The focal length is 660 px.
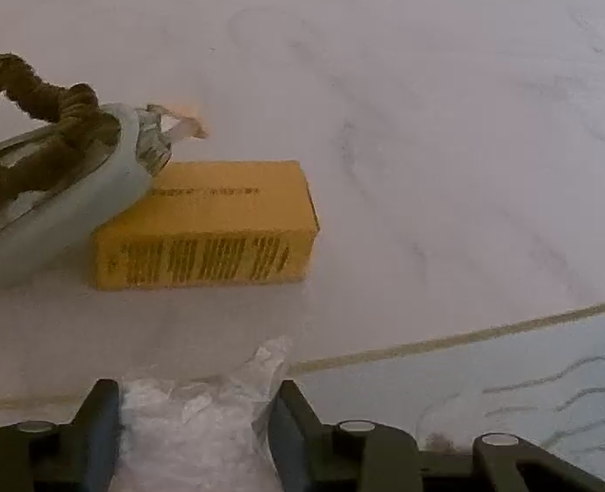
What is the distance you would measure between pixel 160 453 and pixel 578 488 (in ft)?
0.299

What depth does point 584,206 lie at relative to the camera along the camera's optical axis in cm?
30.0

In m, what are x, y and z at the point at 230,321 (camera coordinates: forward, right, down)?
(0.217, -0.024, 0.025)

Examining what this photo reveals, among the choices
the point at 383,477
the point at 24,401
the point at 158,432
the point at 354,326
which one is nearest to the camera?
the point at 383,477

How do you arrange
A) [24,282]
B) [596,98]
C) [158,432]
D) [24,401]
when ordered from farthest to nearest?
[596,98] > [24,282] > [24,401] > [158,432]

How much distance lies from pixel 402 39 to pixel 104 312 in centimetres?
22.2

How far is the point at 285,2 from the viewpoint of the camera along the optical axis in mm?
331

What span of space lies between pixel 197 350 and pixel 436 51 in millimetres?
219

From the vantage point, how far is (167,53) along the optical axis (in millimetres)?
286

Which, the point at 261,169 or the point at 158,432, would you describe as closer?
the point at 158,432

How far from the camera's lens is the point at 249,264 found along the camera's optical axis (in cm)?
21.6

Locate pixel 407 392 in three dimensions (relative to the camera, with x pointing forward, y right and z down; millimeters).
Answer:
(219, 37, 49)

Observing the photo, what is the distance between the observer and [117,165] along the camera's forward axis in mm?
177

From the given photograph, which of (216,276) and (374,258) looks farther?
(374,258)

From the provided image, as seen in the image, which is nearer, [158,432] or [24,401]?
[158,432]

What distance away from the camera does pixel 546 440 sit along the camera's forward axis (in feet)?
0.728

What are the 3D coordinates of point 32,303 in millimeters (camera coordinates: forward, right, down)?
(201, -88, 19)

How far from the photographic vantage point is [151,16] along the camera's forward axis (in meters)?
0.299

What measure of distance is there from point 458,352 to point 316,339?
0.054m

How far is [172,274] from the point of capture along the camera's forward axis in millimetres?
210

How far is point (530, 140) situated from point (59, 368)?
0.807 ft

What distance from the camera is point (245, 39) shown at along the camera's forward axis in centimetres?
30.5
